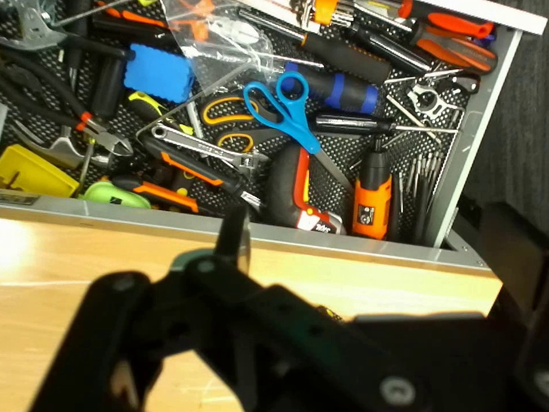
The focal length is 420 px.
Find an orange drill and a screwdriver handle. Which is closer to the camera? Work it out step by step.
Orange drill: at (373, 185), depth ≈ 56.6 cm
Screwdriver handle: at (345, 56), depth ≈ 51.1 cm
Compare the depths: 51.1 < 56.6
Closer to the camera: screwdriver handle
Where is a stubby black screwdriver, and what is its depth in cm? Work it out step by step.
Location: (350, 123)
Opposite edges: (309, 121), (457, 130)
Size in pixels = √((457 − 309)² + (130 − 121)²) = 148 px
Real size ≈ 20.8 cm
Depth = focal length × real size / size in pixels = 420 × 20.8 / 148 = 59.0 cm
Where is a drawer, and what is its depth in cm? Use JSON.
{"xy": [319, 245], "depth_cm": 53.2}
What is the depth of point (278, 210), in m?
0.569
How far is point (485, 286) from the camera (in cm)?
55.3
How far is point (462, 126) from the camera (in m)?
0.582
